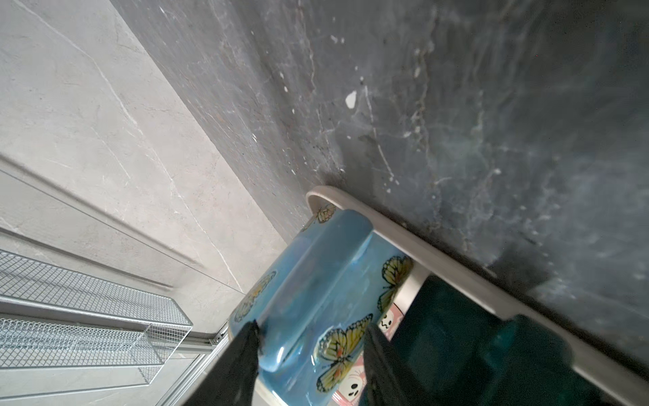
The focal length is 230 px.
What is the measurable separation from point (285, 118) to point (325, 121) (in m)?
0.040

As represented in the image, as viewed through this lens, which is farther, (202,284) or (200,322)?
(200,322)

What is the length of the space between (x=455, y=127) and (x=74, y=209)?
50.1 centimetres

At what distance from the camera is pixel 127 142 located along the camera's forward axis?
0.363 metres

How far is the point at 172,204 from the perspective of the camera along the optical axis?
0.466 m

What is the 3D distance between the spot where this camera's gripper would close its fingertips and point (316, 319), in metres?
0.030

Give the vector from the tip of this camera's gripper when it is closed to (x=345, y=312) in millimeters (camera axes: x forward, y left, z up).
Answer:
(37, -22, -9)

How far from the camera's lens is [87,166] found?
341mm

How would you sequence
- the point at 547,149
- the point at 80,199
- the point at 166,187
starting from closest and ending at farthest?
the point at 547,149 → the point at 80,199 → the point at 166,187

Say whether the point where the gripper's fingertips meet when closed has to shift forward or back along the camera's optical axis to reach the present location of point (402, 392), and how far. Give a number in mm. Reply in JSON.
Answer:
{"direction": "back", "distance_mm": 35}

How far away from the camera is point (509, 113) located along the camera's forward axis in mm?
60

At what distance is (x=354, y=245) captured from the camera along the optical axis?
0.429 ft

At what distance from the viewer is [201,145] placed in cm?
45.0

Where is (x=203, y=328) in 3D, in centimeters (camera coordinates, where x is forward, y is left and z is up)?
(75.4, 34.9, -38.9)

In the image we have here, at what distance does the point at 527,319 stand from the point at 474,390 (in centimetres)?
3.6

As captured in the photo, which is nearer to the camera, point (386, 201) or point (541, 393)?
point (541, 393)

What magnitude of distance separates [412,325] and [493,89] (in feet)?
0.392

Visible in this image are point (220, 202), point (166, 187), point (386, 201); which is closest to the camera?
point (386, 201)

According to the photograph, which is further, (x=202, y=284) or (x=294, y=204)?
(x=202, y=284)

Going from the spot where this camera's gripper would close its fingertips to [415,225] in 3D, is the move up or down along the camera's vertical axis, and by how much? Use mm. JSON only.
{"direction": "up", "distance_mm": 39}

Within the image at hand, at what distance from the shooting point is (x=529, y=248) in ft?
0.280

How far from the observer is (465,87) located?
0.208 ft

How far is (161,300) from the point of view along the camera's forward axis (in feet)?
1.783

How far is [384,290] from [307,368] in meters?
0.060

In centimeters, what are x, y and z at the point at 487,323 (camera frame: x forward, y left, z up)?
(10.7, -8.4, -5.3)

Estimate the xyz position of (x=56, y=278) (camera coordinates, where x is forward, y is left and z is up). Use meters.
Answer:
(0.382, 0.425, -0.119)
